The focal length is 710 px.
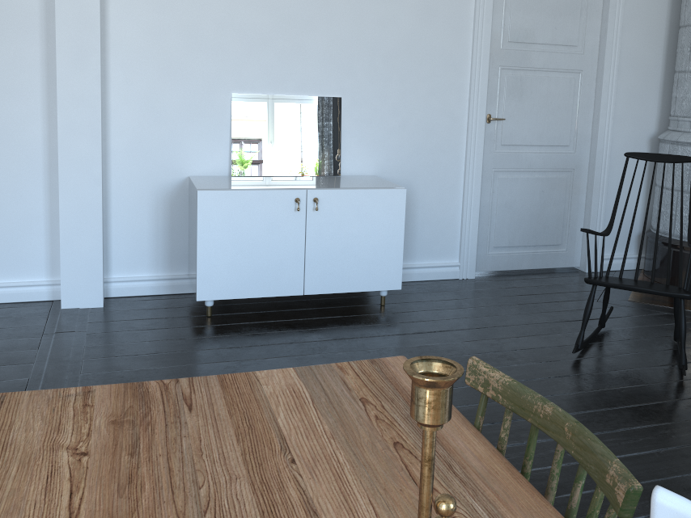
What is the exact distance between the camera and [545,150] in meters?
5.07

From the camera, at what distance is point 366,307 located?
4.33 m

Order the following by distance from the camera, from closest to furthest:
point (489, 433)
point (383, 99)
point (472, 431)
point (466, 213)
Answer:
point (472, 431) < point (489, 433) < point (383, 99) < point (466, 213)

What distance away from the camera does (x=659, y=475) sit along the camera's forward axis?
260 centimetres

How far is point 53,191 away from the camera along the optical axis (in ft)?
13.5

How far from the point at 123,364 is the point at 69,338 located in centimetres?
46

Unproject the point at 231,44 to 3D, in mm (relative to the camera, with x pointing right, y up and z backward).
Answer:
(-690, 1287, -4194)

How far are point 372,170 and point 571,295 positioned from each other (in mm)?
1557

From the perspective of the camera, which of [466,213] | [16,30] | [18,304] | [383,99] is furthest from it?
[466,213]

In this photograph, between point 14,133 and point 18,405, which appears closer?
point 18,405

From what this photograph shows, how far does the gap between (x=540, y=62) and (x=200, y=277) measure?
9.14 ft

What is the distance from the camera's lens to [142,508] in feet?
3.58

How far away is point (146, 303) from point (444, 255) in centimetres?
200

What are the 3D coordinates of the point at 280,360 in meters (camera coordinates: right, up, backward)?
(-0.31, -0.48, -3.51)

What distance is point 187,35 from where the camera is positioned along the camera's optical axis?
411 centimetres

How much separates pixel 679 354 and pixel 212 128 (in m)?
2.88

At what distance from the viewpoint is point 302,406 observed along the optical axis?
4.68ft

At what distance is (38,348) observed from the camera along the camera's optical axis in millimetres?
3566

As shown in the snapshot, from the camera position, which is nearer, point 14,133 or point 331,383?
point 331,383

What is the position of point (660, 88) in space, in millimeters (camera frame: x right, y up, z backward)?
(2352, 1269, -5161)

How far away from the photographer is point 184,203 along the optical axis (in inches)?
171

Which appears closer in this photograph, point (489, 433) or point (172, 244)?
point (489, 433)

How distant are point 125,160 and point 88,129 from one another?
0.33 meters
